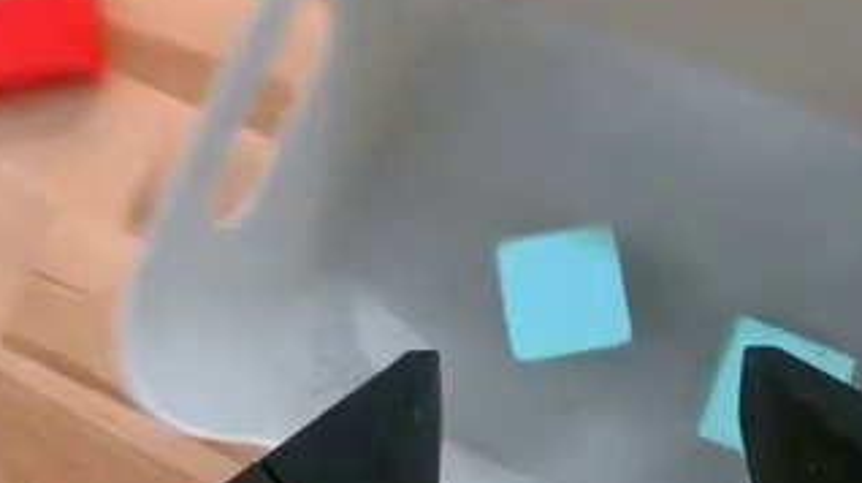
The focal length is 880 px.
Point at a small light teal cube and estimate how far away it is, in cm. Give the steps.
Position in the image: (565, 297)
Edges: (551, 231), (574, 354)
Size in pixels = √((574 - 551)² + (354 - 231)²) = 125 px
Actual size ≈ 3.1 cm
Depth = focal length × actual size / size in pixels = 880 × 3.1 / 125 = 21.8 cm
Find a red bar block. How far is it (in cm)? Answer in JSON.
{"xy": [4, 42], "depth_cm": 26.2}
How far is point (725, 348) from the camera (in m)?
0.241
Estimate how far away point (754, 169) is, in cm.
24.5
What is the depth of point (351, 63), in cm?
22.8
